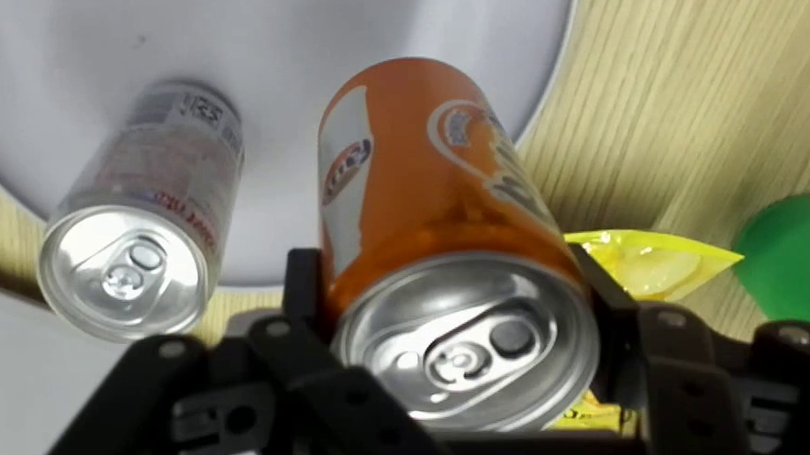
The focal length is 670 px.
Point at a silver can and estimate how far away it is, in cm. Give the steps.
Position in the image: (132, 252)
Edge pixels: (68, 193), (227, 228)
Size in the image = √((227 - 68)² + (228 - 193)²) = 163 px
Actual size ≈ 5.1 cm
Depth = focal length · actual size / size in the image = 670 · 5.1 / 163 = 21.0 cm
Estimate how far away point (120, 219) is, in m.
0.197
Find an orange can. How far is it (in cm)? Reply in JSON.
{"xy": [454, 286], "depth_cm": 12.7}
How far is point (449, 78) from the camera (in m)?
0.185
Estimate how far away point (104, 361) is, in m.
0.352
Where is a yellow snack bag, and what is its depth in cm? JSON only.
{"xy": [658, 263], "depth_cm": 30.8}
